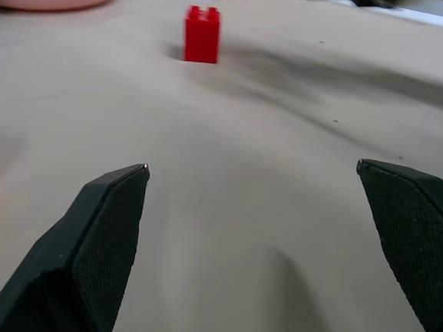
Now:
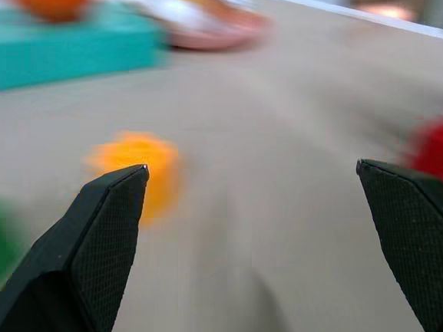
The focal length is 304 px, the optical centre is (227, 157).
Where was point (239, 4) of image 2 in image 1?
out of view
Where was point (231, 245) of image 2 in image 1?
hidden
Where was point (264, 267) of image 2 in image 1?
hidden
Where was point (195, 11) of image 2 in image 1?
out of view
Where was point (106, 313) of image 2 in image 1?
on the gripper
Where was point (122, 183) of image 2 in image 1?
on the gripper
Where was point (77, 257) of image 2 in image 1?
on the gripper
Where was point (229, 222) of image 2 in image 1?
hidden
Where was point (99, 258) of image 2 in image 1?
on the gripper
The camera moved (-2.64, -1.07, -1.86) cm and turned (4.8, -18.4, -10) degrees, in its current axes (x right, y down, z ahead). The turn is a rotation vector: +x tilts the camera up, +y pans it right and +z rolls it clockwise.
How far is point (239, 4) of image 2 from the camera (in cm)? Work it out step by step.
In image 1: out of view, so can't triangulate
Depth by eye ≈ 42.0 cm
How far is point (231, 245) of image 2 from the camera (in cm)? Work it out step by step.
In image 1: hidden, so can't triangulate
Depth by eye ≈ 16.6 cm
